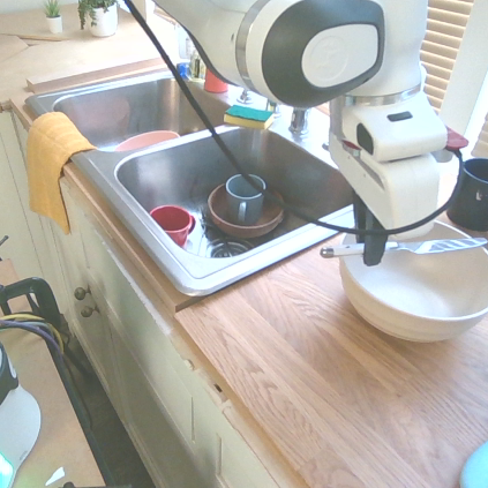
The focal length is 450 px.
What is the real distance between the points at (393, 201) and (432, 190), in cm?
3.4
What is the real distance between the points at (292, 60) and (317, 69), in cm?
2.3
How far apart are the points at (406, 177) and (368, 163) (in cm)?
6.9
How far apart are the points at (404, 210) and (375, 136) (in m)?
0.071
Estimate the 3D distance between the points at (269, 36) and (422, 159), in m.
0.174
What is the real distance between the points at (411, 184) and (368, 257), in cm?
16.4
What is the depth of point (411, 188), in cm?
39.8
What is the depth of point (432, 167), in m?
0.395
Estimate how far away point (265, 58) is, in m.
0.355
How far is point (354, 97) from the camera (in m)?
0.420
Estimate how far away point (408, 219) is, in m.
0.410
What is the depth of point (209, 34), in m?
0.434
